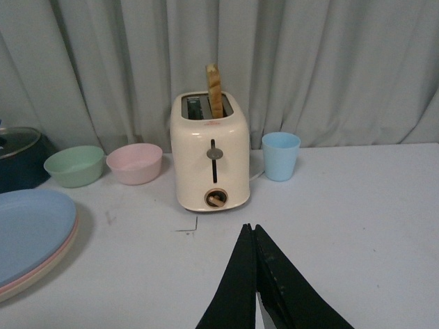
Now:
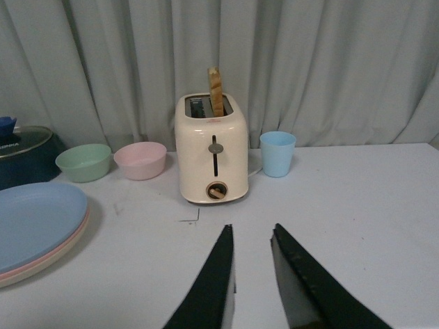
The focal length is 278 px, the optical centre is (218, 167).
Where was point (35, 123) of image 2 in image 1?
[22, 124]
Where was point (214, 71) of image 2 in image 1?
[213, 69]
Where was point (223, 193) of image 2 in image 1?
[223, 201]
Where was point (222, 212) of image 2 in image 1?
[222, 221]
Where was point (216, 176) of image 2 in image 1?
[215, 183]
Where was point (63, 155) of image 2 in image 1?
[52, 158]
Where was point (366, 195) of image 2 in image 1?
[375, 200]
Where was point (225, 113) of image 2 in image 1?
[224, 114]
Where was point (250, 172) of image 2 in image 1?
[251, 177]
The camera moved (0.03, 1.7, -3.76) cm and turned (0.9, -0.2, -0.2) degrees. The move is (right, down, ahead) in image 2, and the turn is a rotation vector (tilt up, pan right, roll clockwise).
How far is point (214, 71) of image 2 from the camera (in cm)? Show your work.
Same point in image 1: (213, 69)
Lens distortion: small
Without the rotation = (213, 69) rotated by (-0.9, 0.2, 0.2) degrees = (214, 74)
Shift in y = 74 - 71 = 3 px, too small to triangulate
Depth by eye ≈ 51.4 cm
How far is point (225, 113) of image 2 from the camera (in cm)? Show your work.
Same point in image 1: (224, 114)
Lens distortion: small
Without the rotation = (224, 114) rotated by (-0.9, 0.2, 0.2) degrees = (225, 119)
Shift in y = 119 - 113 = 6 px, too small to triangulate
Depth by eye ≈ 53.4 cm
